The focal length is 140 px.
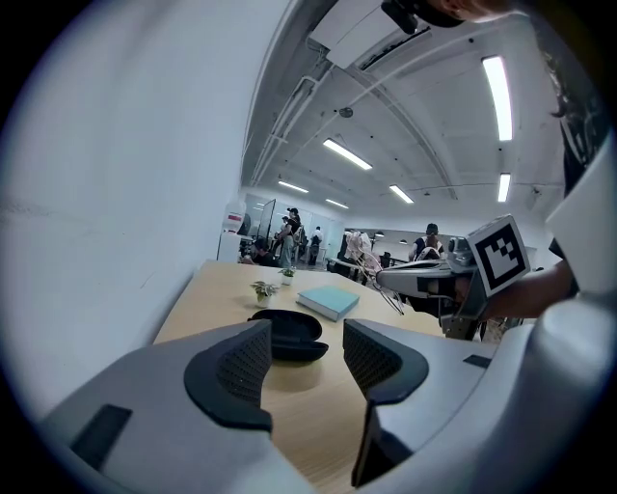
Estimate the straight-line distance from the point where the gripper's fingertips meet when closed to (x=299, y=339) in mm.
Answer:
240

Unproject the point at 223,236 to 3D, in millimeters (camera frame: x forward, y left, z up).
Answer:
(1931, 1243, 159)

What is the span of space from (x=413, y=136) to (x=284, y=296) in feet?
11.89

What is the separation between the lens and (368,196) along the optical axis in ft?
18.56

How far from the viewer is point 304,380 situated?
0.654 ft

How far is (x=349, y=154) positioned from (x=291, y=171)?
3.33m

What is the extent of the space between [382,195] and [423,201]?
167.5cm

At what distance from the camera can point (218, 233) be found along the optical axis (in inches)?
65.85

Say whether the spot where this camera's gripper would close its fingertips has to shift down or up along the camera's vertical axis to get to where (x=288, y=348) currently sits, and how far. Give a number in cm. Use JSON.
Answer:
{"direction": "down", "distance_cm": 12.2}

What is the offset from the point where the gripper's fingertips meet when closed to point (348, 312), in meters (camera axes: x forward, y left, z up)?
(0.411, -0.143, -0.193)

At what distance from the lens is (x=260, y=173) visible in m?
4.24

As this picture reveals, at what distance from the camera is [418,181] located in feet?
12.97

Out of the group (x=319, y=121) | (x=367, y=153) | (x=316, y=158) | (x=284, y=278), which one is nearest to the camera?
(x=284, y=278)

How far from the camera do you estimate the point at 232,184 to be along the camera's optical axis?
2122 mm

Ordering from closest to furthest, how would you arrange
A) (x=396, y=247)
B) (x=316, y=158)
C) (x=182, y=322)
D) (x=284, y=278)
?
(x=182, y=322) → (x=284, y=278) → (x=316, y=158) → (x=396, y=247)

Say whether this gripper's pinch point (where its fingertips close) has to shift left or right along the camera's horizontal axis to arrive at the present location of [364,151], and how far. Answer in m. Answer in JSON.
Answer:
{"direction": "right", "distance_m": 1.538}

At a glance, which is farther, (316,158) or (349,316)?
(316,158)

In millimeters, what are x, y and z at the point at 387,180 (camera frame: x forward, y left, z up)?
(4596, -2801, 2405)

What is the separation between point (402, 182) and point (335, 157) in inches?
100.14

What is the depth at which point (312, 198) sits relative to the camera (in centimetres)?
548.3

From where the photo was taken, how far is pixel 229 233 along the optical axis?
6.559 feet

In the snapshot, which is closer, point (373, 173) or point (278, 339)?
point (278, 339)

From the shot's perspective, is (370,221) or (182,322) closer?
(182,322)

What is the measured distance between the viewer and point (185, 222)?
49.5 cm

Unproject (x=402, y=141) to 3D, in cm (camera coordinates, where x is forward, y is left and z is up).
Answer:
(260.1, -218.1, 248.9)

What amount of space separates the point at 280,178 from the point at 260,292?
5.77 m

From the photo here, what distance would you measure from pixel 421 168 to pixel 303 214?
13.826 ft
